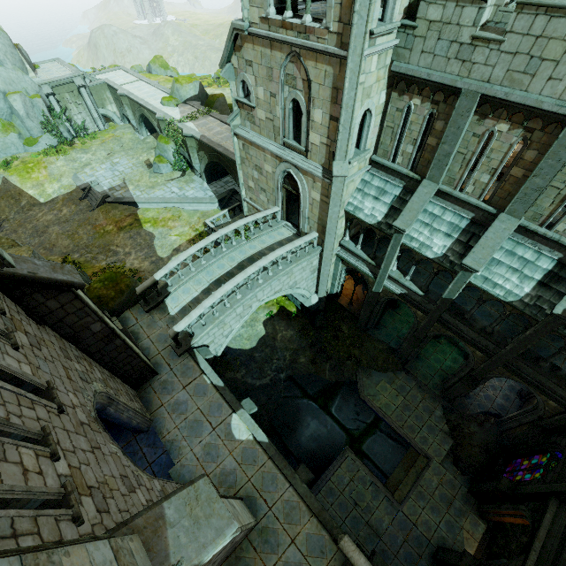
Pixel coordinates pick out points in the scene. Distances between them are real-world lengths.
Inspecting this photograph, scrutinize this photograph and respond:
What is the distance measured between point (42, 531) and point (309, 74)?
13.8 m

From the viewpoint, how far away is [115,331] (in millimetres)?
9125

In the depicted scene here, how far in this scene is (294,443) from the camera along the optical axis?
16156 millimetres

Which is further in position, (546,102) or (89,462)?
(546,102)

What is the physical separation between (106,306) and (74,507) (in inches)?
454

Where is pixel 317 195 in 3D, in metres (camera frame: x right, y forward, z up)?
(1.73, 14.03, 4.36)

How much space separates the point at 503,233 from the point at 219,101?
102 ft

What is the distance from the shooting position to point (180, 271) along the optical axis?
14.8 metres

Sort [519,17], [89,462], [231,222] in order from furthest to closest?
[231,222] > [519,17] > [89,462]

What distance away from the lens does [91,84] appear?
34156mm

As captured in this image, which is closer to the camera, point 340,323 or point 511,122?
point 511,122

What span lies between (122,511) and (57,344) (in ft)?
14.9

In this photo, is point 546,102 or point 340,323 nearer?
point 546,102

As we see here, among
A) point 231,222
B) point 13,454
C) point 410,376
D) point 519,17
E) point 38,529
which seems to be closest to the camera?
point 38,529

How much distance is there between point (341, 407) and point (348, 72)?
54.6ft

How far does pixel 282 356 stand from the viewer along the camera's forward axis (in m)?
19.2

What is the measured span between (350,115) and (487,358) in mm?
12692

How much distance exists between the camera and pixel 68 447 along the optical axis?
4.59 metres

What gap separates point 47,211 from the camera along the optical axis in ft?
93.8

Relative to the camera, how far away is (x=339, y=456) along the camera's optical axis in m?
15.6

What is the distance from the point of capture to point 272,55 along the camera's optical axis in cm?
1168

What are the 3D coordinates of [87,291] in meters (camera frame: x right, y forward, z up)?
(-9.50, 13.78, -0.41)

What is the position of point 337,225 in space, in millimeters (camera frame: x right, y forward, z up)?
(2778, 14453, 2913)
